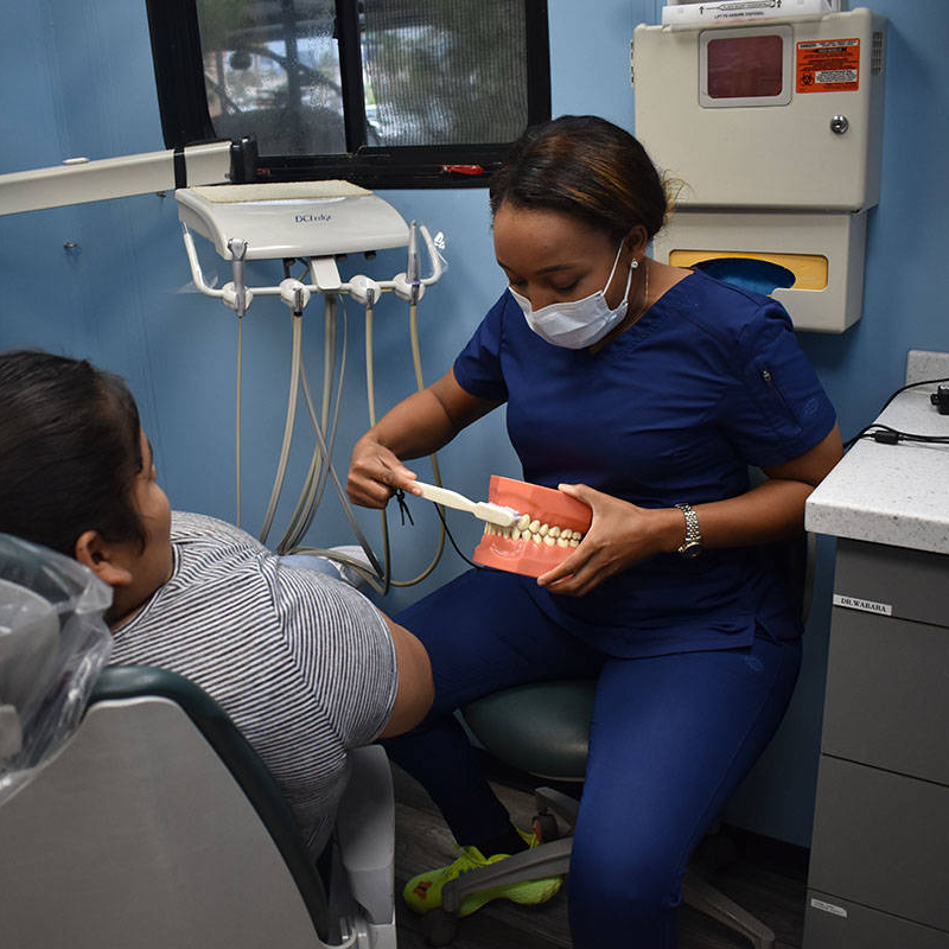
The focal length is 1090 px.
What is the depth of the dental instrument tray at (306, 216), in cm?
180.4
